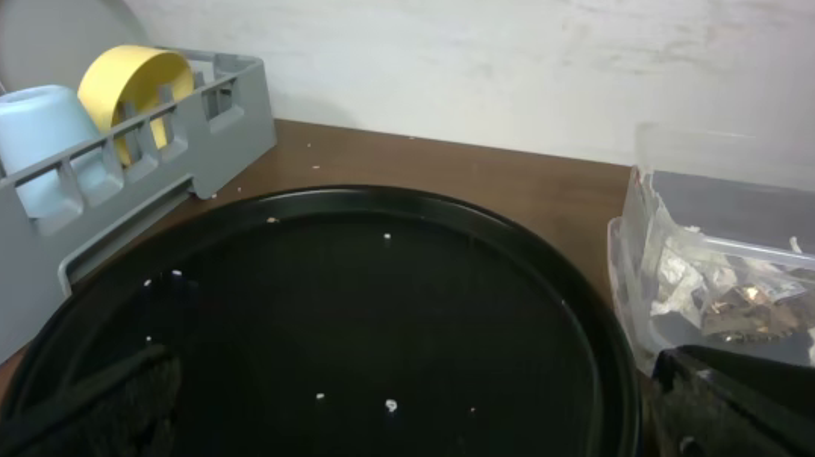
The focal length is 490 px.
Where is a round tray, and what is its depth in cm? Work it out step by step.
Position in the image: (391, 336)
Edge pixels: (48, 324), (617, 326)
Size in pixels = sqrt((617 - 48)^2 + (326 - 324)^2) = 569 px
Real size: about 36.5 cm
Distance = focal length * real size / size in pixels = 490 * 36.5 / 569 = 31.4 cm
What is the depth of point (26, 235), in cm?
30.8
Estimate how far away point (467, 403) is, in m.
0.285
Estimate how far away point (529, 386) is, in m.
0.297
